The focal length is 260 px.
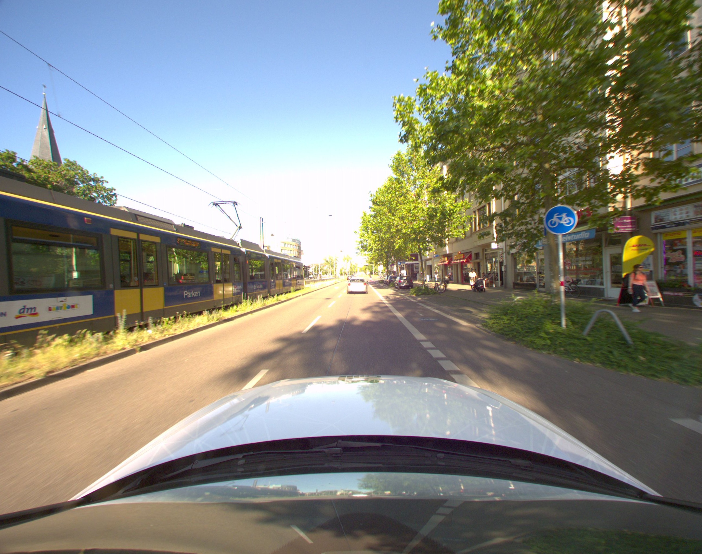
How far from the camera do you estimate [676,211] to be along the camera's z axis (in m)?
8.97

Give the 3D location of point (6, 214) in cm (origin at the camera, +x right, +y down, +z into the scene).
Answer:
(-589, -101, 443)

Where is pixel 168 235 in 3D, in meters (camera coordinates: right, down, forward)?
(-5.88, -1.23, 8.26)

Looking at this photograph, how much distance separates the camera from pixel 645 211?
32.9 ft

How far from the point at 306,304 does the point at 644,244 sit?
1488 centimetres

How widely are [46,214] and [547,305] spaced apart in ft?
36.5

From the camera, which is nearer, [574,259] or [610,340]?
[610,340]

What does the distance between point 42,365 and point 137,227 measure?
159 inches

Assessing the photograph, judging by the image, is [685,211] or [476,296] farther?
[476,296]

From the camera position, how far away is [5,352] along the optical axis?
4.28m

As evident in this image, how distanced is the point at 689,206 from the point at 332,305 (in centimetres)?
1409

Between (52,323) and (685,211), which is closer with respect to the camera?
(52,323)

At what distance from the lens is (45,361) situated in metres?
4.31

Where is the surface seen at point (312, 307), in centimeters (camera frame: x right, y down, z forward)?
(-224, 162, 1342)

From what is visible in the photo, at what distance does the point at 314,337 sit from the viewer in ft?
22.4

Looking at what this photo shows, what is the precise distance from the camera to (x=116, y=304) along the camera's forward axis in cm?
635

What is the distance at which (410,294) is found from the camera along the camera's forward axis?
69.8 ft

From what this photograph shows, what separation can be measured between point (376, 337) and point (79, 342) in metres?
5.89

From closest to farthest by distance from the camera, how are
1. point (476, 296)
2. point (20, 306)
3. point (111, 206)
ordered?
point (20, 306), point (111, 206), point (476, 296)

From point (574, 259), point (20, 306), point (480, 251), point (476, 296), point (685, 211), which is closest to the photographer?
point (20, 306)

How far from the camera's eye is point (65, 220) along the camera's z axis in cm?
532

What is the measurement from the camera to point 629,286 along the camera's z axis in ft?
29.4

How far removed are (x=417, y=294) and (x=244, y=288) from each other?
12.7m
